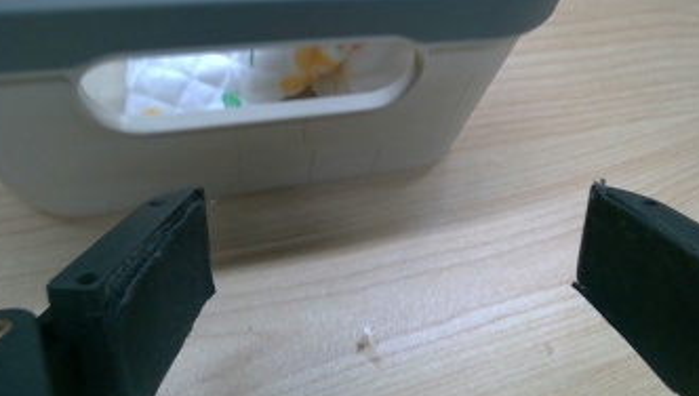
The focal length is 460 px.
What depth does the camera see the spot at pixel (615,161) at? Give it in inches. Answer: About 8.3 inches
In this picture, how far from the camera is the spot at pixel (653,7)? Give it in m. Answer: About 0.288 metres
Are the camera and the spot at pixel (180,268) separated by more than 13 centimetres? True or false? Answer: False
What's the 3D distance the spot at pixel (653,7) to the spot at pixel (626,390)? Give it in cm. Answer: About 25.3 centimetres
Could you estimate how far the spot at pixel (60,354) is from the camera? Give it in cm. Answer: About 6.1 centimetres
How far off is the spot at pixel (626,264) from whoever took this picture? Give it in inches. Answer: About 3.3 inches
